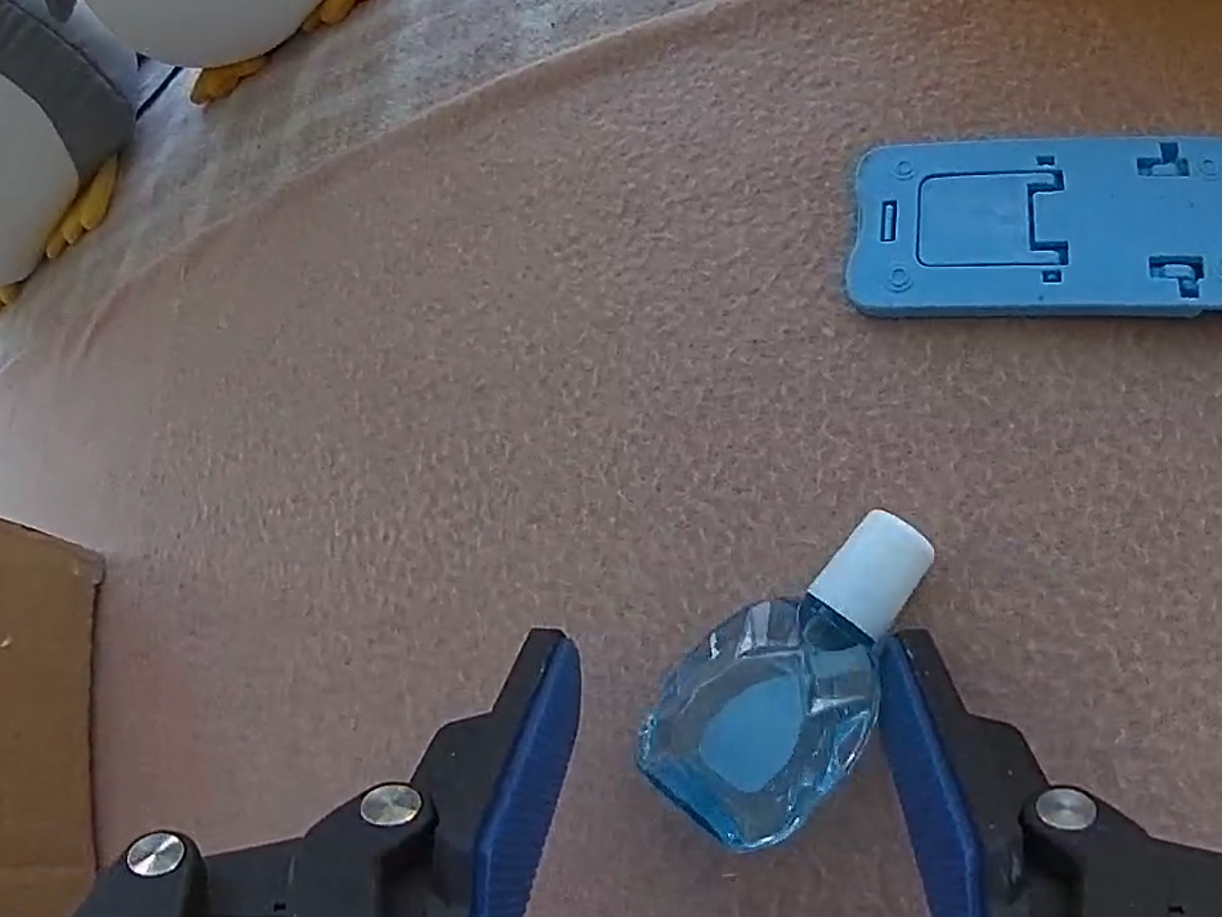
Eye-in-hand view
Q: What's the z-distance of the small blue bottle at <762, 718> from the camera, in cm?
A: 11.0 cm
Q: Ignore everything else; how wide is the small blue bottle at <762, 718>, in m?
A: 0.026 m
